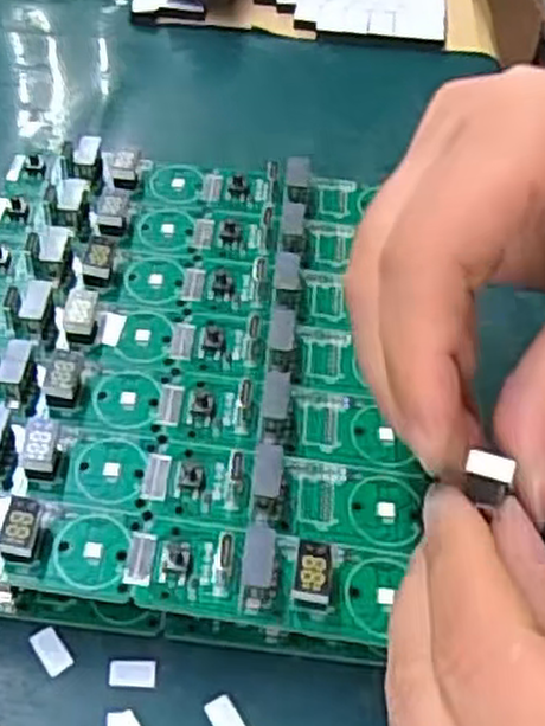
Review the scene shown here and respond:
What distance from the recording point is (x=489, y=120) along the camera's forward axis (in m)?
0.181

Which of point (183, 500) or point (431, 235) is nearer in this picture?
point (431, 235)

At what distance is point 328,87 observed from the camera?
383mm

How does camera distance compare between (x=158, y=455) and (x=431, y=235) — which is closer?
(x=431, y=235)

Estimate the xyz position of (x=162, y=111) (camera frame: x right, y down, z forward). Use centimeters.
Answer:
(-4.5, -10.4, 36.6)

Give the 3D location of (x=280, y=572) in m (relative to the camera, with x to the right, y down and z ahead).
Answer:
(0.001, 0.049, 0.224)

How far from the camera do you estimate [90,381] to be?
0.249m

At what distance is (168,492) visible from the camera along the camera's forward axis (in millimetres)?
232

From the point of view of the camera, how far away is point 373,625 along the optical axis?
0.720ft

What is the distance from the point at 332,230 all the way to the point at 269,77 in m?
0.126

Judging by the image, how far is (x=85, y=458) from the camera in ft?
0.774

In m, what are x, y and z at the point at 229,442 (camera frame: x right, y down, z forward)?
(-0.012, 0.020, 0.242)

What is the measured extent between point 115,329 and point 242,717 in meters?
0.105

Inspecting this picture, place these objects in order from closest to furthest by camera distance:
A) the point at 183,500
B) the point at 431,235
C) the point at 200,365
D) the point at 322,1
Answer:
the point at 431,235 < the point at 183,500 < the point at 200,365 < the point at 322,1

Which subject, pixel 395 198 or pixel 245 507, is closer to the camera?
pixel 395 198

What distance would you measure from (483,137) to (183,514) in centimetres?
11.5

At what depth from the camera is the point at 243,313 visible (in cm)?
26.7

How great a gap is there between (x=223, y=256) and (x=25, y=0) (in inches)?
8.20

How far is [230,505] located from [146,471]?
0.023 metres

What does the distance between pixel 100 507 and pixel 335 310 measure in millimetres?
91

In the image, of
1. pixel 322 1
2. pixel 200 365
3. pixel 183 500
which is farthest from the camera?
pixel 322 1

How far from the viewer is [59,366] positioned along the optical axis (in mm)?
240

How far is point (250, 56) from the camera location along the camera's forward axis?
39.1cm
